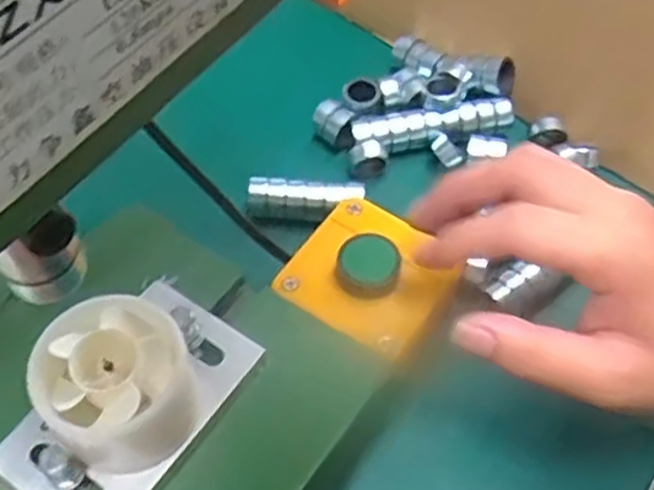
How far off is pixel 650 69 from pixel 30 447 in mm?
365

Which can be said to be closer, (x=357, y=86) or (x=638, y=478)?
(x=638, y=478)

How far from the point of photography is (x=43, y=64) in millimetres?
102

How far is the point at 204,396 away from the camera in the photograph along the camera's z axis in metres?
0.311

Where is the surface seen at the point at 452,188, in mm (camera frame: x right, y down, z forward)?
(50, -22, 309)

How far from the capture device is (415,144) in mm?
453

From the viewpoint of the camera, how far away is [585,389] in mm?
285

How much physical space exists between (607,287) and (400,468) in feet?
0.444

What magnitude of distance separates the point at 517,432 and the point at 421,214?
0.120m

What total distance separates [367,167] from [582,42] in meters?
0.140

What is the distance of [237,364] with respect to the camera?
31.6 cm

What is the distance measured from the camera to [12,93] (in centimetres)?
10.0

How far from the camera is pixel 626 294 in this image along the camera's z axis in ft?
0.907

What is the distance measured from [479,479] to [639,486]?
0.229ft

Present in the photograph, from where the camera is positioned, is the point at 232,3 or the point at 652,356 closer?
the point at 232,3

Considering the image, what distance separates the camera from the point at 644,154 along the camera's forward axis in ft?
1.462

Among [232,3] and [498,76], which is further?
[498,76]

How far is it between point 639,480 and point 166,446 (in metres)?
0.211

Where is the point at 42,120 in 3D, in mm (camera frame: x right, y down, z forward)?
(-40, -17, 108)

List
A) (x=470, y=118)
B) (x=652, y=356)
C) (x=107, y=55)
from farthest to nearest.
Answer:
(x=470, y=118), (x=652, y=356), (x=107, y=55)

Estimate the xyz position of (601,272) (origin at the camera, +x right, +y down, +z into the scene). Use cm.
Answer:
(9.8, 1.0, 27.9)

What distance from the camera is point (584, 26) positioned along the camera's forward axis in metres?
0.438

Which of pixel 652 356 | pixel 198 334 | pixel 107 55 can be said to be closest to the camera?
pixel 107 55
